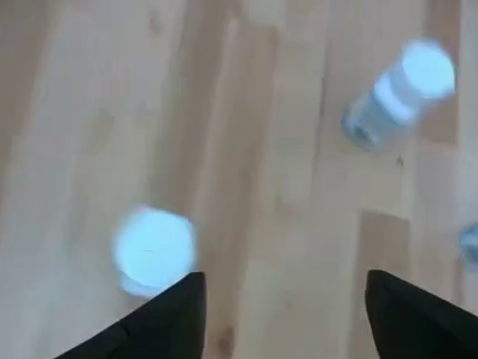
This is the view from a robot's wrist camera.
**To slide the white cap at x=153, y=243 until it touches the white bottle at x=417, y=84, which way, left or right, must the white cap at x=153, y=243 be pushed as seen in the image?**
right

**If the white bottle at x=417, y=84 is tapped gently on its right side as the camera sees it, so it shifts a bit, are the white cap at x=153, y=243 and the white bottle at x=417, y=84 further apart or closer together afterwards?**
closer together

